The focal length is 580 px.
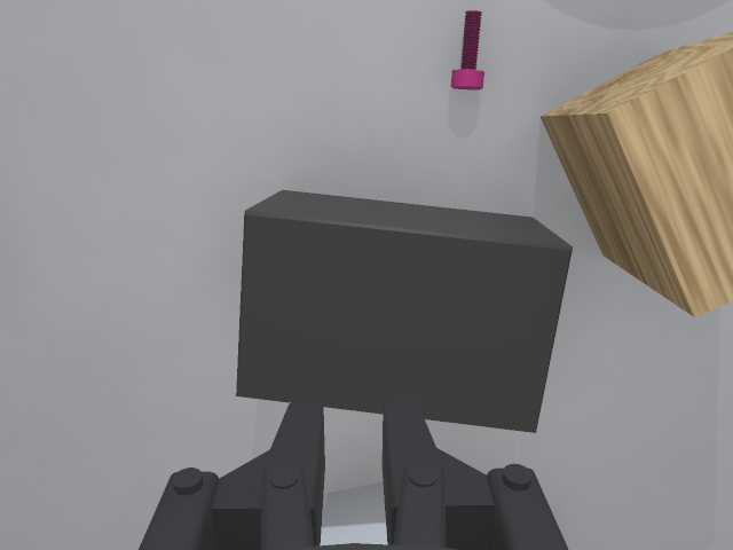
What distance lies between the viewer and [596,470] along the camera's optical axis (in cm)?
24.7

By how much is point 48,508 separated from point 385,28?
0.852 ft

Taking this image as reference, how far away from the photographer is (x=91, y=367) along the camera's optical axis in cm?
25.0

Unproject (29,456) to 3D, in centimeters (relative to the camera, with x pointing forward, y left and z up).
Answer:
(26.4, 15.4, -8.3)

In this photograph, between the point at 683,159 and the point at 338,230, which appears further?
the point at 338,230

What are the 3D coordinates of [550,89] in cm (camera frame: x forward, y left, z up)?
(21.0, -6.7, 6.7)

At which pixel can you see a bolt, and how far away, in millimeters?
(470,55), 201 millimeters

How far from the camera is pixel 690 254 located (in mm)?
149

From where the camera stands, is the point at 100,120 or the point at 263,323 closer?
the point at 263,323

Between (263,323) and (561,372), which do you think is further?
(561,372)

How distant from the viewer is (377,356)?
180 millimetres

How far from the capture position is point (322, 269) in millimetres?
174

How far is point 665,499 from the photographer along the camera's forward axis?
0.249 m

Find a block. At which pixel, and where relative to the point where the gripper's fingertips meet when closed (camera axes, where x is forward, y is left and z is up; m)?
(399, 307), offset (0.057, -0.013, 0.023)

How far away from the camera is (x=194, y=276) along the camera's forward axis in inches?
9.32

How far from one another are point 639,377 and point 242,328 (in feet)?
0.531

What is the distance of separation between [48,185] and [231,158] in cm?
7.6

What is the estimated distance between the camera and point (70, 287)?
0.792 ft

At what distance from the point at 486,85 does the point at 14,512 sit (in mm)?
284
